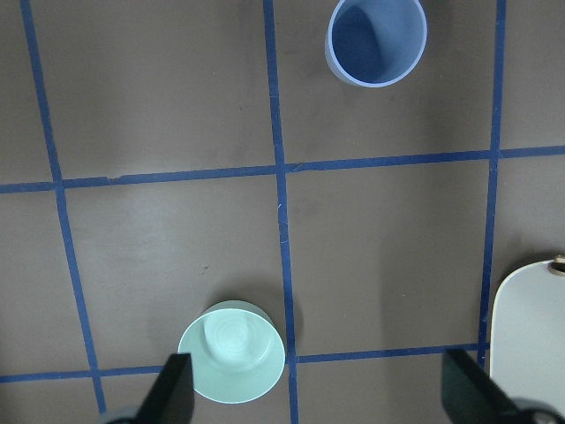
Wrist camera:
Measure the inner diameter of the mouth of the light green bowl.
11.2 cm
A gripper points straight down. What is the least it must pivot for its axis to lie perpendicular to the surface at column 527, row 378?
0°
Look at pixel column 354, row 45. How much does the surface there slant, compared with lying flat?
4°
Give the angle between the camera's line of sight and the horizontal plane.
76°
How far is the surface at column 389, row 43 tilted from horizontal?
81°
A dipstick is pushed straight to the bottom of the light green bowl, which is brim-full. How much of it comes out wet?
4.3 cm
